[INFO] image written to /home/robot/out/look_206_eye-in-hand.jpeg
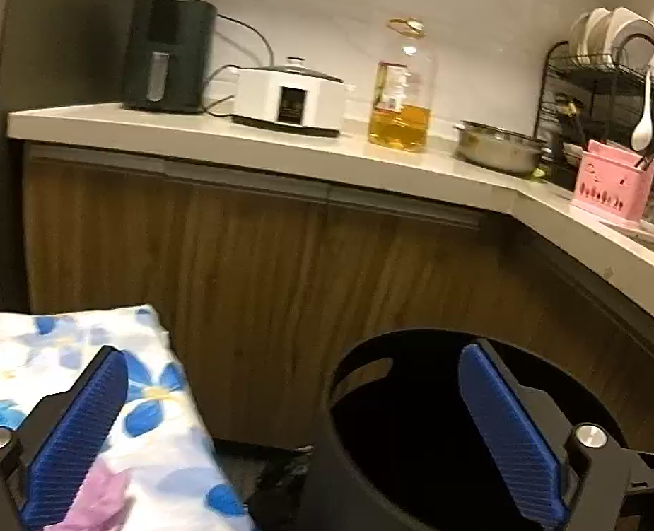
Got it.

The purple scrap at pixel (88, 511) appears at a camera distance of one hundred seventy-five millimetres.
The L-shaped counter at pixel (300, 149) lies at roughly six hundred eighty-nine millimetres from the camera.
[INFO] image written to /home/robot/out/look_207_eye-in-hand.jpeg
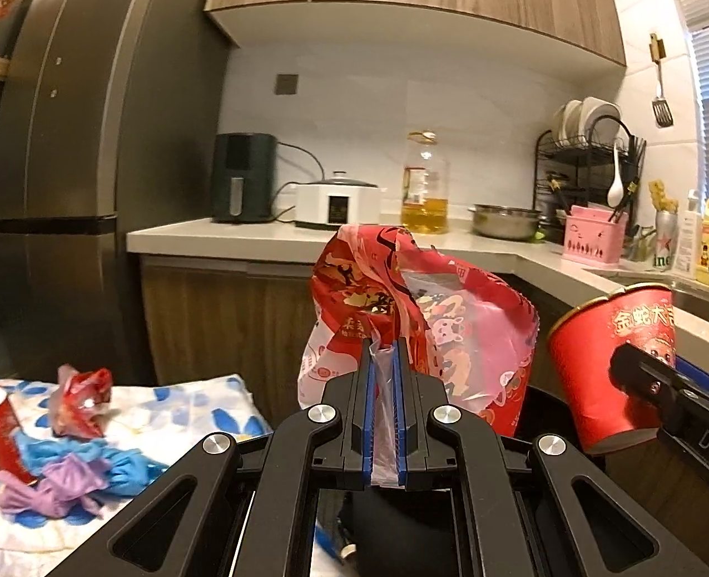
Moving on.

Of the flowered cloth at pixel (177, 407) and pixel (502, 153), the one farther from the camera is pixel (502, 153).
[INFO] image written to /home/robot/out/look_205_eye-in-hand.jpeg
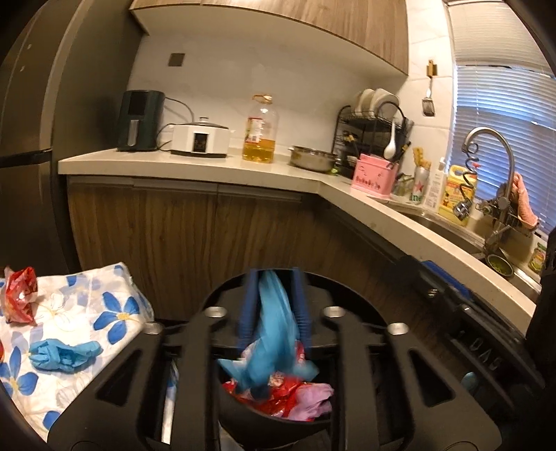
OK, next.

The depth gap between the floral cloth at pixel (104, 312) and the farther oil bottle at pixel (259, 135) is seven hundred six millimetres.
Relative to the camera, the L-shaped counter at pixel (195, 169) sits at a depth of five hundred ninety-five millimetres.
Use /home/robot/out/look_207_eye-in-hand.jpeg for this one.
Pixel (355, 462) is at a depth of seventy millimetres.
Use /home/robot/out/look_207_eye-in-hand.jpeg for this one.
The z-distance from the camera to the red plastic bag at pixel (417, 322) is one hundred twenty-nine millimetres.
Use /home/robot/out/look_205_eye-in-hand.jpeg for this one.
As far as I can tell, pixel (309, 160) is one thousand twenty-four millimetres from the camera.
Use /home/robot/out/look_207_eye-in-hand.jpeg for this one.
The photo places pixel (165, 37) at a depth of six hundred forty-nine millimetres.
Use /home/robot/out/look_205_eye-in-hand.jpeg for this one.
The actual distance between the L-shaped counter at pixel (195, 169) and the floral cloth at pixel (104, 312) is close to four hundred seventy-nine millimetres.
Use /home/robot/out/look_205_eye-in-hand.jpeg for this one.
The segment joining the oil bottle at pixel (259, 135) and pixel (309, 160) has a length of two hundred eighty-two millimetres.
